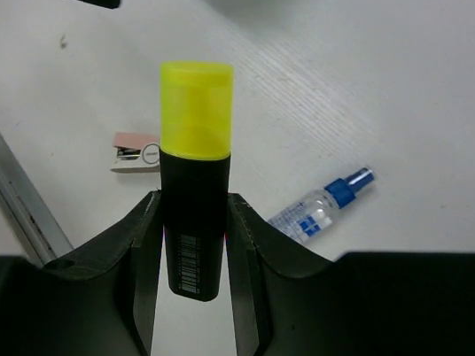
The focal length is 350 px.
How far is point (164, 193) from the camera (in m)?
0.137
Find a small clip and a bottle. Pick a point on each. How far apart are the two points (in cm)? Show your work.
Small clip: at (136, 148), depth ≈ 35.5 cm
Bottle: at (306, 218), depth ≈ 29.7 cm
Difference across the image ≈ 16.5 cm
Depth difference = 35.5 - 29.7 = 5.8 cm
Distance = √(difference across the image² + depth difference²) = √(16.5² + 5.8²) = 17.5 cm
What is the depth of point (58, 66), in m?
0.441
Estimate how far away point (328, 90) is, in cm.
33.4
